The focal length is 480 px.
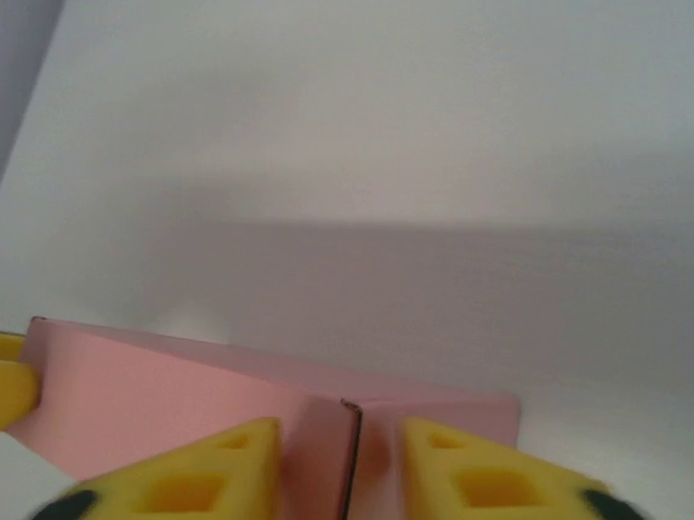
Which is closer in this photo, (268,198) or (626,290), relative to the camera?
(626,290)

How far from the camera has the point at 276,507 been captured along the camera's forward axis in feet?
0.284

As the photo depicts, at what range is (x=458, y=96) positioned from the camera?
0.210m

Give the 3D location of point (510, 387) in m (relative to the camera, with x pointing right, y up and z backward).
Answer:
(0.057, -0.044, -0.166)

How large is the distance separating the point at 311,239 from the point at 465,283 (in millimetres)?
85

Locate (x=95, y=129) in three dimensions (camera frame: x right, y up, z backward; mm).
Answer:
(-229, 119, -423)

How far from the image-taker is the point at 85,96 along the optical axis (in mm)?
455

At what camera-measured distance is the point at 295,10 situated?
0.970 feet

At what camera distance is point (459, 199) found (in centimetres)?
19.6

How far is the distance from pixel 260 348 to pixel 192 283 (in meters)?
0.074

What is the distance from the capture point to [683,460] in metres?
0.135

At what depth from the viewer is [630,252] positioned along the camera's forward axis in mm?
156

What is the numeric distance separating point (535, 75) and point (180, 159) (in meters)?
0.236

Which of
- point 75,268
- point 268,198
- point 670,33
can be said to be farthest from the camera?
point 75,268

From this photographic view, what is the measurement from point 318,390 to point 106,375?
0.251 ft

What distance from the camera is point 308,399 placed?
0.094 m

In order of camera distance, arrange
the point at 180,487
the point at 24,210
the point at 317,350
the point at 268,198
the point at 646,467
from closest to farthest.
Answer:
the point at 180,487
the point at 646,467
the point at 317,350
the point at 268,198
the point at 24,210

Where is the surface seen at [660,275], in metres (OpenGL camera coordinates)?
(0.099, -0.005, -0.149)

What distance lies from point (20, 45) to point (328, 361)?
63.2 centimetres

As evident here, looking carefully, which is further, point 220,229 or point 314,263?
point 220,229

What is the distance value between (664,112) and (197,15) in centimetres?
33.8

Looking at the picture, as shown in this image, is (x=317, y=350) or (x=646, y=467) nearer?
(x=646, y=467)

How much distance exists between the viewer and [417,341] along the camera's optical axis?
0.190 m
